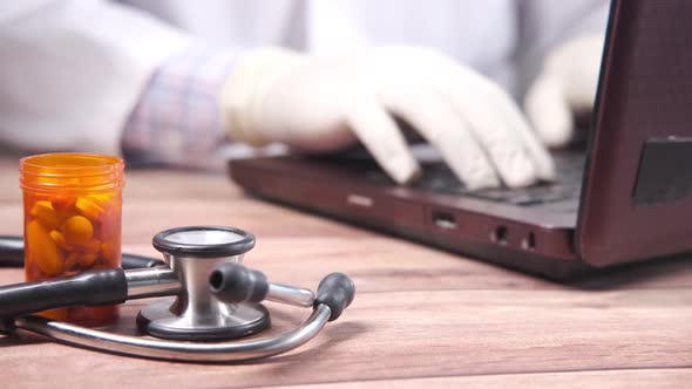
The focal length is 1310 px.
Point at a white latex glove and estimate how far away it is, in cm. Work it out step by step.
Location: (368, 106)
Edges: (225, 84), (542, 145)
Apparent size = √((542 − 225)² + (145 − 84)²) = 323 px
Real size ≈ 18.1 cm
Depth = focal length × real size / apparent size = 1310 × 18.1 / 323 = 73.4 cm
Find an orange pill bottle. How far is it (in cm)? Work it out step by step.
Location: (72, 222)
Edges: (68, 154), (77, 322)
Apparent size = √((77 − 68)² + (322 − 154)²) = 168 px
Real size ≈ 6.0 cm
Depth = focal length × real size / apparent size = 1310 × 6.0 / 168 = 46.8 cm
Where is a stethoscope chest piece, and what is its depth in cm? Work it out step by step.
Location: (195, 285)
Edges: (198, 340), (204, 226)
Apparent size = √((204 − 198)² + (340 − 226)²) = 114 px
Real size ≈ 4.1 cm
Depth = focal length × real size / apparent size = 1310 × 4.1 / 114 = 47.1 cm
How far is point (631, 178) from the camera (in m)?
0.529
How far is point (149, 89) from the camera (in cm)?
89.7
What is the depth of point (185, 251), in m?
0.460
